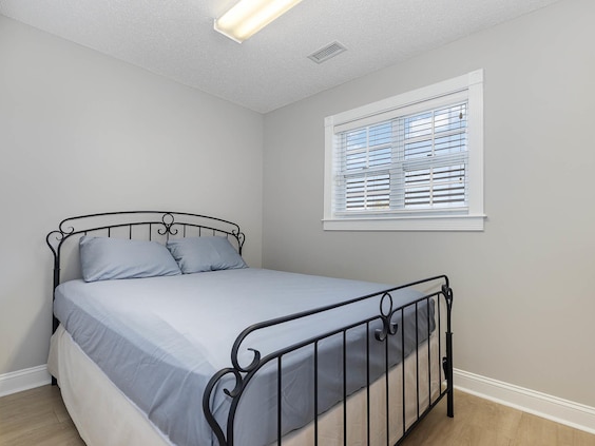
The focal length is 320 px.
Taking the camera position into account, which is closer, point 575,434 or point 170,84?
point 575,434

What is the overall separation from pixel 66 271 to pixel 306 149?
2.30 metres

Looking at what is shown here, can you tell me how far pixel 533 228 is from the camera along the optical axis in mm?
1887

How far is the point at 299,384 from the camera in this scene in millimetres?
1018

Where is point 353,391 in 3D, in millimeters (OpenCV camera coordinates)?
(224, 665, 1241)

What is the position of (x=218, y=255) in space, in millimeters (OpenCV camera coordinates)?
(-693, 291, 2846)

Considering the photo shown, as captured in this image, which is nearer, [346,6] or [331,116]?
[346,6]

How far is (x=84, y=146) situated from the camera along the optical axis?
2.53 metres

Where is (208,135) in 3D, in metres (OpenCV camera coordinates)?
(-0.91, -0.90, 3.29)

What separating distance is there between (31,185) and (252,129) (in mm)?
2101

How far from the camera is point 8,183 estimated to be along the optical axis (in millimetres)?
2205

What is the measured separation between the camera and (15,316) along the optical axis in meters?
2.23

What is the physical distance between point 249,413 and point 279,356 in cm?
16

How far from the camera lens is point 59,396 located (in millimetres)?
2138

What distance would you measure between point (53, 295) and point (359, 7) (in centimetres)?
289

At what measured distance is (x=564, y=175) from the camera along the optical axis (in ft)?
5.87

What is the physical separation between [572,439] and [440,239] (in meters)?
1.27

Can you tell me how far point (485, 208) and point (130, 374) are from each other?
2.18 metres

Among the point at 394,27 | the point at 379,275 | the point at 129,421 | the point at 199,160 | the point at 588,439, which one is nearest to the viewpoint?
the point at 129,421

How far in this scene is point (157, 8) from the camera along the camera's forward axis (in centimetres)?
206

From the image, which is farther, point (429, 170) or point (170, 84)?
point (170, 84)

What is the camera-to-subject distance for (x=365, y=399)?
1.28 metres

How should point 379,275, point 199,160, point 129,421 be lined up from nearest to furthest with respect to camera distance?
point 129,421, point 379,275, point 199,160
